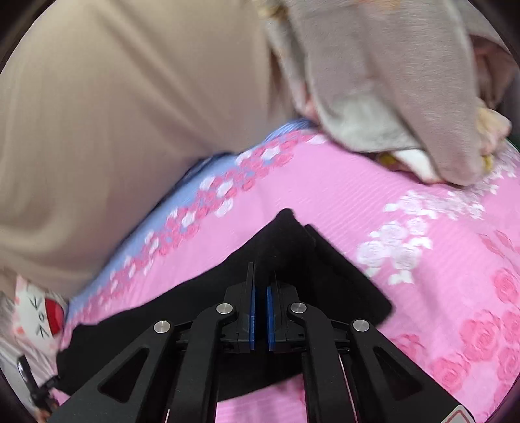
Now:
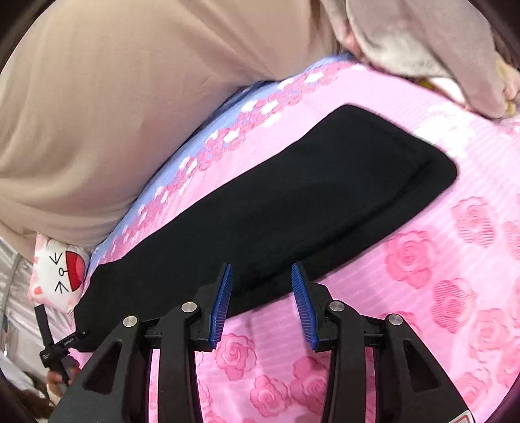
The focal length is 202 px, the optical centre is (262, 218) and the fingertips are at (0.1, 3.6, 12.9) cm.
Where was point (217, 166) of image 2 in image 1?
[174, 254]
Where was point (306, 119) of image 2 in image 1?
[255, 215]
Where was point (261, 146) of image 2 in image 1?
[212, 241]
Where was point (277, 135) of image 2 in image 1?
[227, 230]
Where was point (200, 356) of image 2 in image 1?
out of view
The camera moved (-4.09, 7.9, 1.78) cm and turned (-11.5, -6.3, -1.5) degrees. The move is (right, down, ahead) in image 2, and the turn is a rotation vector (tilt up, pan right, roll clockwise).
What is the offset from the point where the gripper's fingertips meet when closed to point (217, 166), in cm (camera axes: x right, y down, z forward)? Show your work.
Match in image 1: (174, 254)
Lens distortion: too large to triangulate
Depth by eye ≈ 33.5 cm
Right of the camera ≈ -7.9 cm
Down from the camera ≈ -9.1 cm
From the fingertips = (right, down, depth) - fingertips = (-7.9, -9.1, 33.5) - (0.1, 3.6, 12.9) = (-8.0, -12.7, 20.6) cm
Would closing now pinch that exact spot? no
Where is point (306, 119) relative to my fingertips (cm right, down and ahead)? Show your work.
Match in image 1: (255, 215)
Lens distortion: too large to triangulate
Depth by eye ≈ 25.7 cm
Right of the camera ≈ 6.2 cm
Down from the camera ≈ -14.1 cm
From the fingertips = (right, down, depth) - fingertips = (6.2, -14.1, 25.7) - (0.1, 3.6, 12.9) = (6.1, -17.7, 12.8) cm
Would closing now pinch that exact spot? no
